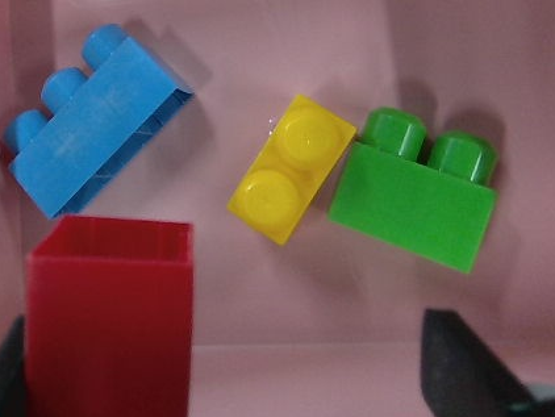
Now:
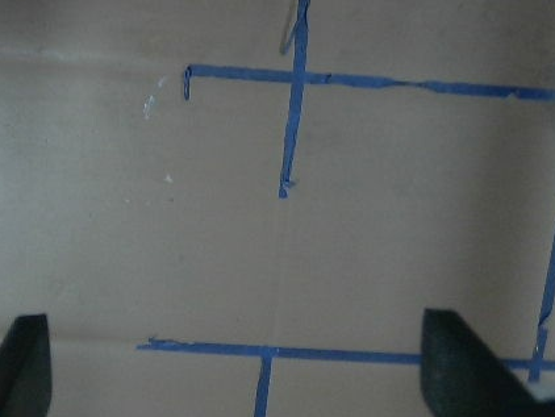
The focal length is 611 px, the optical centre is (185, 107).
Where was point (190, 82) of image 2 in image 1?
out of view
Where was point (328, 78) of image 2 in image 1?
out of view
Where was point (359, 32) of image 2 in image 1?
out of view
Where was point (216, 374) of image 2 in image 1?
out of view
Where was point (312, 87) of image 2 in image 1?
out of view
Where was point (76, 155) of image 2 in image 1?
out of view
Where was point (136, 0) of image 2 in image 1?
out of view
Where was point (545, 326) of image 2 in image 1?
out of view
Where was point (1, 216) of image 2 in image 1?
out of view
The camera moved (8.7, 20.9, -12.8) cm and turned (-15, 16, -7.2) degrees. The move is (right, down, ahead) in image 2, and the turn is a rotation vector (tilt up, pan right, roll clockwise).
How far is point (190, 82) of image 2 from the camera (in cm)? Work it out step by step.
In image 1: out of view, so can't triangulate
Depth ≈ 48.8 cm
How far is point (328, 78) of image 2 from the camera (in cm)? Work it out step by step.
In image 1: out of view, so can't triangulate
Depth ≈ 49.0 cm
